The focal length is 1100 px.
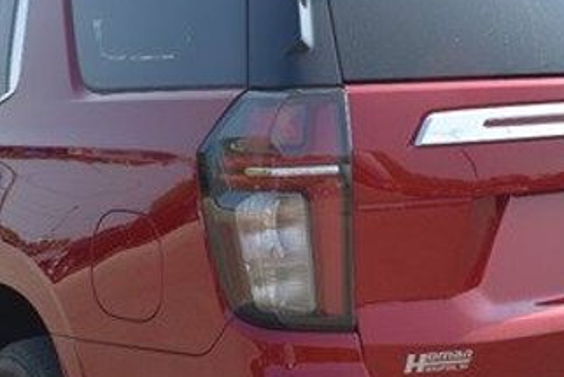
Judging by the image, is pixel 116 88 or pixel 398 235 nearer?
pixel 398 235

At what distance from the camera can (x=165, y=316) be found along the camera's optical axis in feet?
7.51

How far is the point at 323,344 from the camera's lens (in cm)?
207

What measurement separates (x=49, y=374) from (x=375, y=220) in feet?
3.57

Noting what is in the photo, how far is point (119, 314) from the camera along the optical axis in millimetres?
2431

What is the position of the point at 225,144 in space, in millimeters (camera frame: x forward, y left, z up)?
(2169, 111, 85)

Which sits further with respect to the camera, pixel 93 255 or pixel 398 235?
pixel 93 255

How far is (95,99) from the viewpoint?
8.83 ft

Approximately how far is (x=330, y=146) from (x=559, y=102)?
535 mm

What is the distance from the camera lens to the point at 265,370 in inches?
81.6

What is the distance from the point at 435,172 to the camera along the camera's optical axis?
213cm

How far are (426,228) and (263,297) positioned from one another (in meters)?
0.34

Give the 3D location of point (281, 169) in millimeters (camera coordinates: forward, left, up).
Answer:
(2082, 1, 36)

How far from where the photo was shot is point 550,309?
88.3 inches

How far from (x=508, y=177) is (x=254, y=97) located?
1.74ft

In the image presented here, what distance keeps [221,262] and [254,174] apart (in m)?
0.19

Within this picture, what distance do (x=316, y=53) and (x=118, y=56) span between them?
2.44ft

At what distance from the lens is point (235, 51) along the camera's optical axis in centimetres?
227

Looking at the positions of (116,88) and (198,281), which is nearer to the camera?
(198,281)

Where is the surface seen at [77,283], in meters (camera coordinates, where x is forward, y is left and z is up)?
(2.58, 0.48, -0.22)

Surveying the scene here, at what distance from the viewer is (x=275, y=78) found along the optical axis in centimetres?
215
